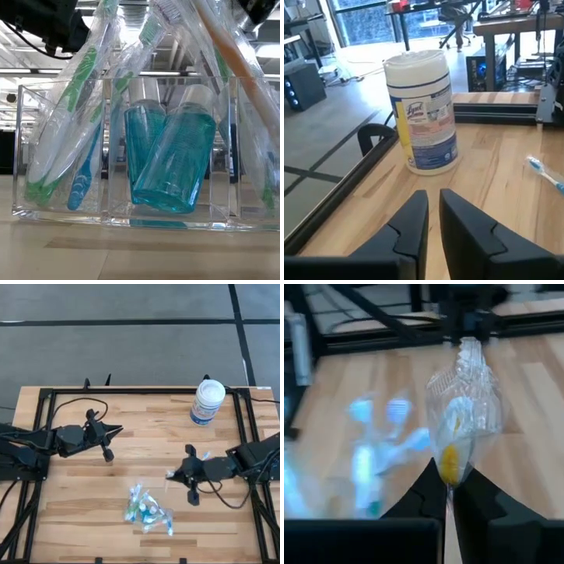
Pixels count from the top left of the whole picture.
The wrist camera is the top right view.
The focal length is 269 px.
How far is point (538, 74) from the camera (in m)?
2.492
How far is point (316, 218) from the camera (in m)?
0.451
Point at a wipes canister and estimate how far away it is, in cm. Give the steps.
Location: (422, 113)
Edge pixels: (395, 117), (453, 107)
Span in pixels = √((453 − 395)² + (117 − 107)²) = 59 px
Real span ≈ 9.8 cm
Distance = focal length × real span / span in pixels = 269 × 9.8 / 59 = 44.7 cm
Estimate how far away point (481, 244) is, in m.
0.063
